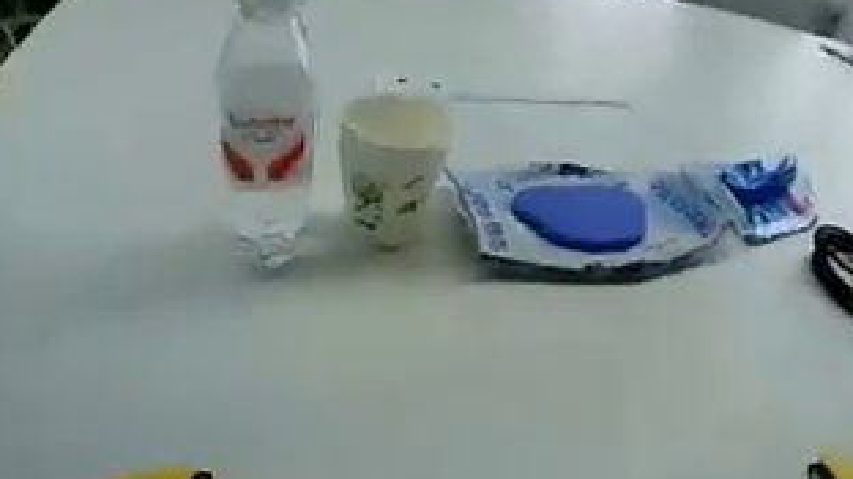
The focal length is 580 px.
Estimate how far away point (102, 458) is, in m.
0.206
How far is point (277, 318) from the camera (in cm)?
30.6
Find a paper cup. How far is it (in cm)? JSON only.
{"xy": [395, 168], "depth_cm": 33.0}
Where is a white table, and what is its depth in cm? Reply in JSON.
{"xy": [438, 392], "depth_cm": 29.3}
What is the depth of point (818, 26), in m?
2.495
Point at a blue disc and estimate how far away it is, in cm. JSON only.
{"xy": [575, 214], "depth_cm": 42.5}
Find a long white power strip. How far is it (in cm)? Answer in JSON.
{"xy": [493, 97], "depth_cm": 60.1}
